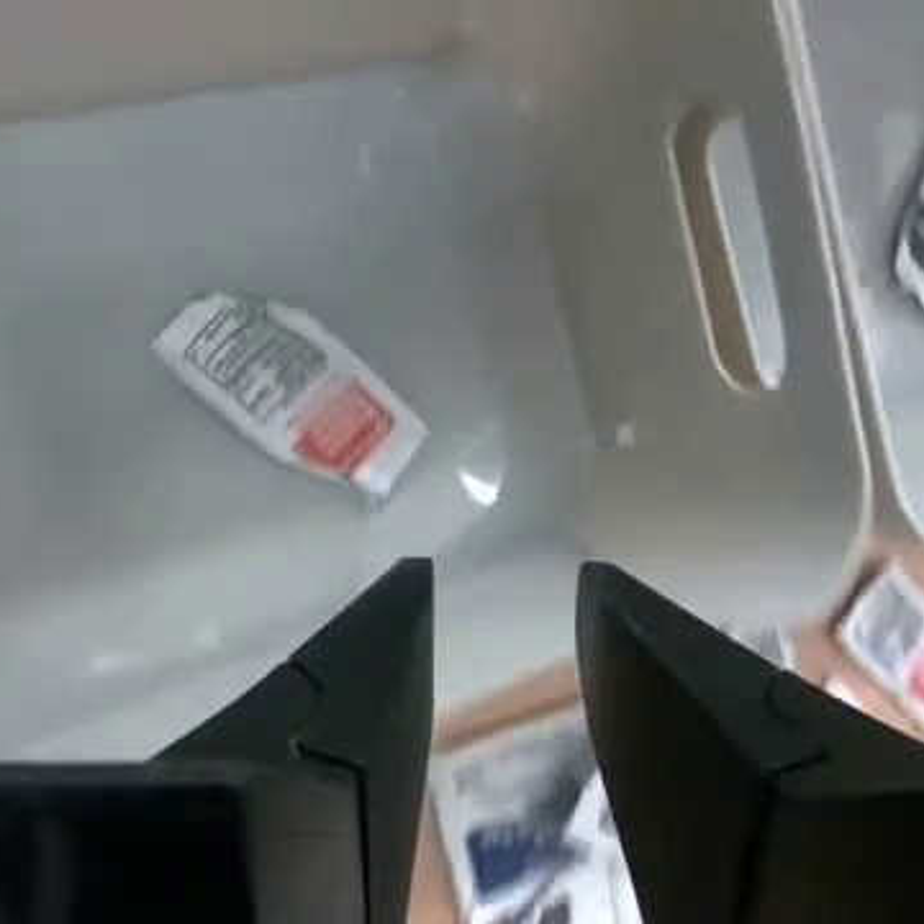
(1) Find the true width of the packet at <245, 347>. Tell me briefly.
Solution: Roughly 30 millimetres.
(2) What is the longest dimension of the packet at <245, 347>? Tell me briefly.
Solution: It's about 61 millimetres long.
